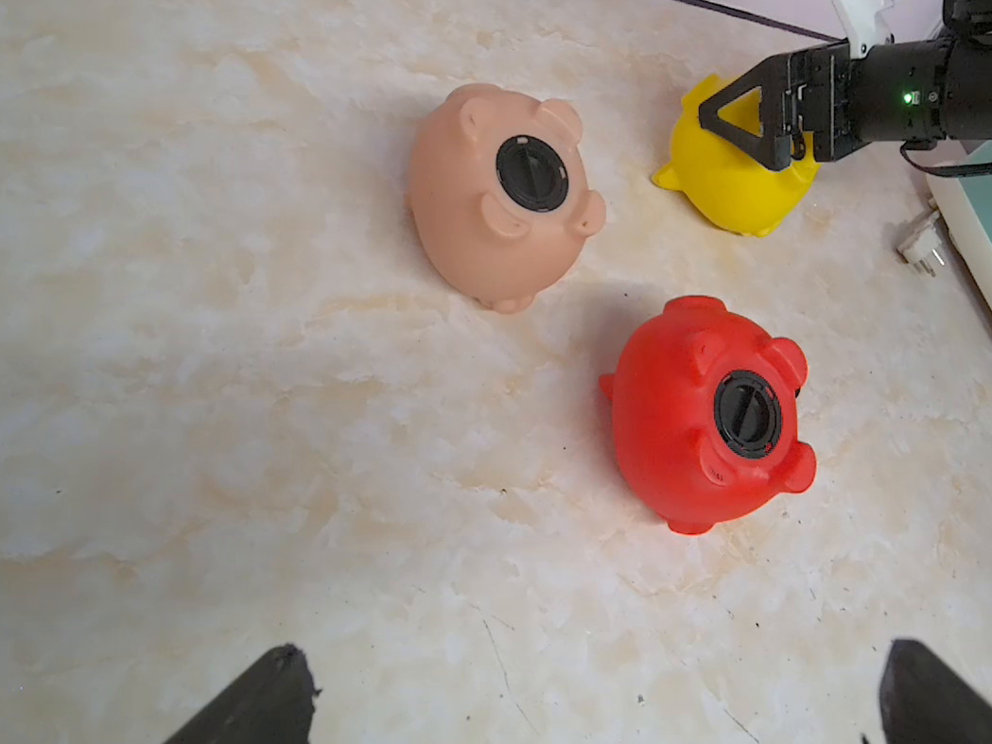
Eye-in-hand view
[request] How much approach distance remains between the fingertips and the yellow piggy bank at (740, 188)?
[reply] 40.5cm.
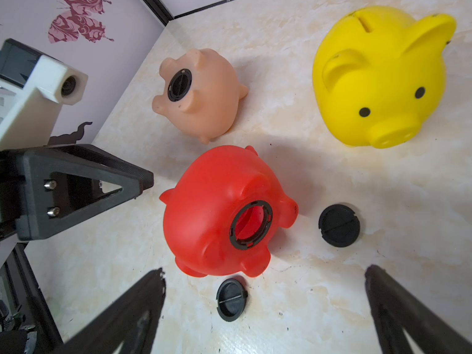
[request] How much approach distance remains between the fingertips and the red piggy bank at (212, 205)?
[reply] 6.2cm.
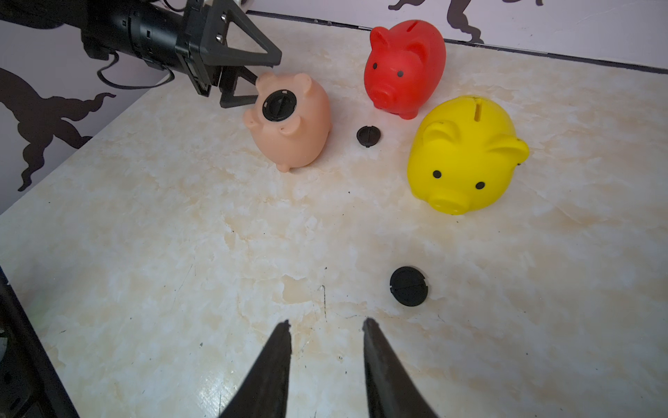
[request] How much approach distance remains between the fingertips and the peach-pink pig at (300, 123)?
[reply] 21.7cm.
